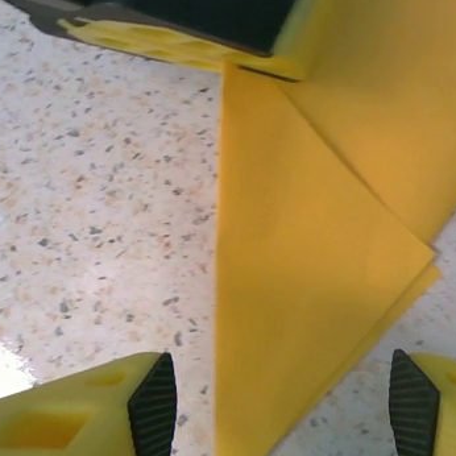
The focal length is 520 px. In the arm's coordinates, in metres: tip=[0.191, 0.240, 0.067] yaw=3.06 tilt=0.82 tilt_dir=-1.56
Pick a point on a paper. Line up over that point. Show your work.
Paper: pixel (448, 33)
Going straight down, the gripper lands at: (302, 378)
Offset right in the image ≈ 0.053 m
Offset up in the image ≈ 0.112 m
Image right, in the arm's axes = (cos(yaw), sin(yaw)) = (cos(3.06), sin(3.06)) = (-0.997, 0.082)
Image up, in the arm's axes = (-sin(yaw), cos(yaw)) = (-0.082, -0.997)
Move = offset right × image right + offset up × image up = 0.053 × (-0.997, 0.082) + 0.112 × (-0.082, -0.997) = (-0.062, -0.107) m
Goal = tip + move = (0.191, 0.240) + (-0.062, -0.107) = (0.129, 0.133) m
Distance to move = √((-0.062)² + (-0.107)²) = 0.124 m
Lined up already (within 0.02 m)? 0.124 ≥ 0.02, so no
